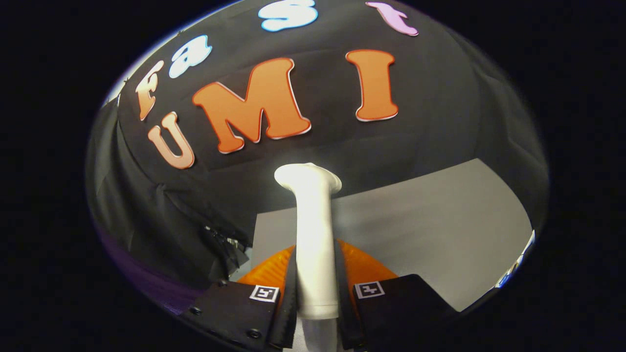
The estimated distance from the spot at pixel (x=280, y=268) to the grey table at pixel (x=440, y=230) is 210 millimetres.
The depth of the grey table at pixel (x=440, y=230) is 165 millimetres.
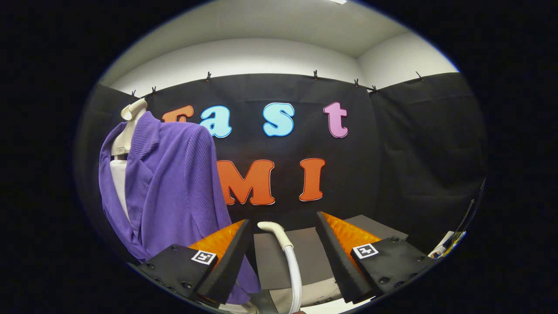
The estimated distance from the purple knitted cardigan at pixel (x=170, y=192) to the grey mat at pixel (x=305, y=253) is 429 millimetres.
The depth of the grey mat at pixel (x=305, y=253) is 370 millimetres.
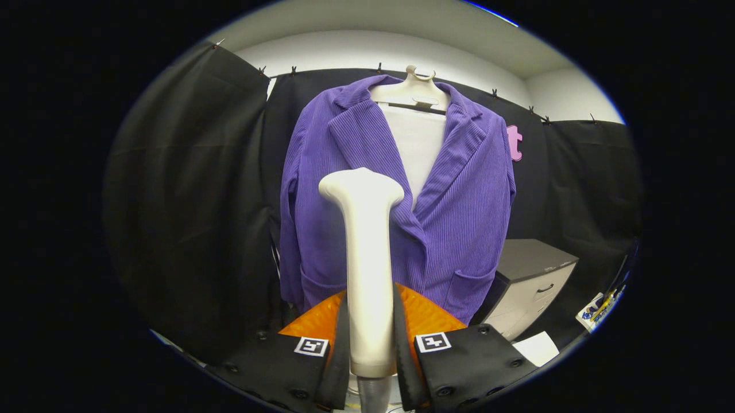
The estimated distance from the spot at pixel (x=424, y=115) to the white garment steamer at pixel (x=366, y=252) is 303 millimetres.
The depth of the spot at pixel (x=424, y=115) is 289 millimetres.
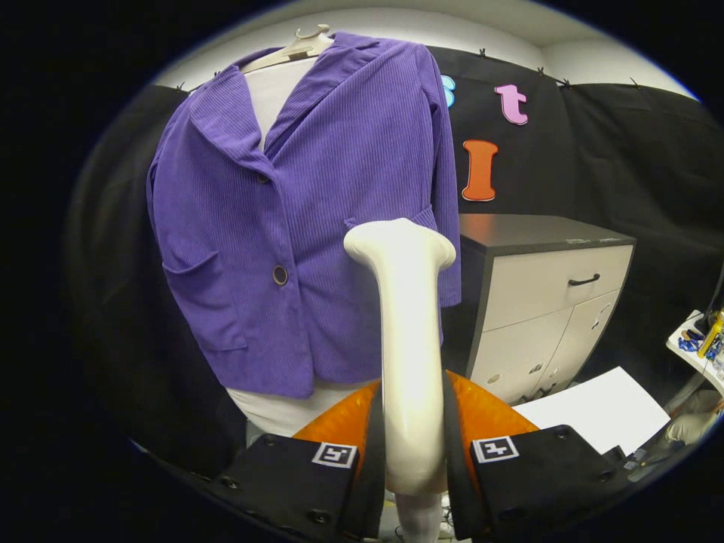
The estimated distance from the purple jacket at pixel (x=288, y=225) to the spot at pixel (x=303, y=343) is 160 millimetres.
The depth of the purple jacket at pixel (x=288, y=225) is 259 millimetres.
